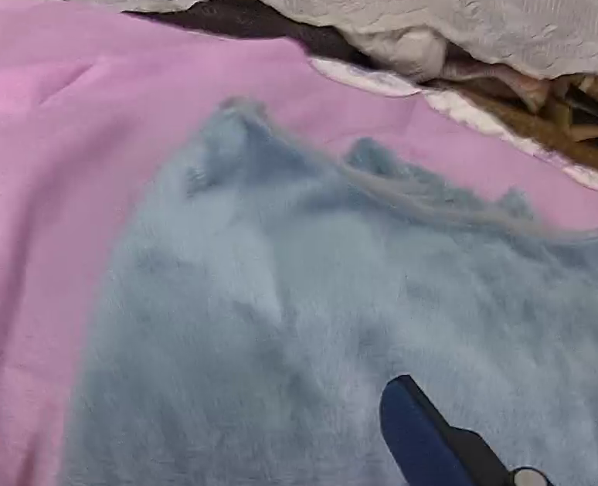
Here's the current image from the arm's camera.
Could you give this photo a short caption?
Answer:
Fuzzy blue fabric on pink cloth
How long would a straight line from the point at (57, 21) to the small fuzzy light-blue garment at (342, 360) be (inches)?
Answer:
About 15.5 in, straight-line.
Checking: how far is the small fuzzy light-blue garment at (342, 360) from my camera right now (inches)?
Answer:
Maybe 6.1 in.
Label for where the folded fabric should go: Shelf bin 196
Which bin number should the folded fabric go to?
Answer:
The folded fabric should go to shelf bin 196.
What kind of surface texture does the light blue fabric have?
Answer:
Soft and fuzzy
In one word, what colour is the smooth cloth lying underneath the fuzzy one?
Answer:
Pink
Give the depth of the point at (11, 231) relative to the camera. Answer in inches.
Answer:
Somewhere near 7.2 in.
